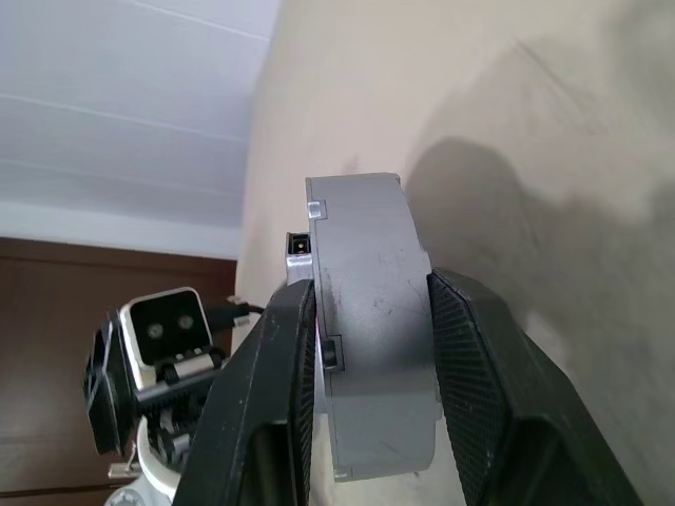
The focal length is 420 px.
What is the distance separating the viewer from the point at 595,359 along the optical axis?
3.55 inches

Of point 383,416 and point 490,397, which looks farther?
point 383,416

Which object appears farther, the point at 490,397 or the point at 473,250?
the point at 473,250

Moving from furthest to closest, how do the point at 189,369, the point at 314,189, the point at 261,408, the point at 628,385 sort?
the point at 189,369 > the point at 314,189 > the point at 628,385 > the point at 261,408

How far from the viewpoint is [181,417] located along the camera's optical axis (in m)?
0.210

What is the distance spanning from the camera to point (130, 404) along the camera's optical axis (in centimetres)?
21.6

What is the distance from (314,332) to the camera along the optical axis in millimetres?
87

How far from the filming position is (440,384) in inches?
3.49

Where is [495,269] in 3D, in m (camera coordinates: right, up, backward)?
(0.048, -0.005, -0.123)

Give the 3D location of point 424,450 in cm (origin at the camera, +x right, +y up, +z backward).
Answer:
(2.3, -4.8, -10.1)

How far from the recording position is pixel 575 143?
102 millimetres

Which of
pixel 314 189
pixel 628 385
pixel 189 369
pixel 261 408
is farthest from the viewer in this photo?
pixel 189 369

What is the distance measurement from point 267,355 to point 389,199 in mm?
57

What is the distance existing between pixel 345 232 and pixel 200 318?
0.545 ft

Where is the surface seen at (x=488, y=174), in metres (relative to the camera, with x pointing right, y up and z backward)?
(0.049, 0.025, -0.131)

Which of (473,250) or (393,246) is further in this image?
(473,250)

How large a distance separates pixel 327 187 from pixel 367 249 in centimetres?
2.4

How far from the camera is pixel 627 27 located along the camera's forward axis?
0.305ft

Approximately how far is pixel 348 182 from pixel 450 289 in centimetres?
4.6

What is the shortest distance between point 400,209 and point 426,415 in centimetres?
5.0

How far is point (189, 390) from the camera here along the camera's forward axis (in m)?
0.216

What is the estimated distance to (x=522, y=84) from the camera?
0.396 ft
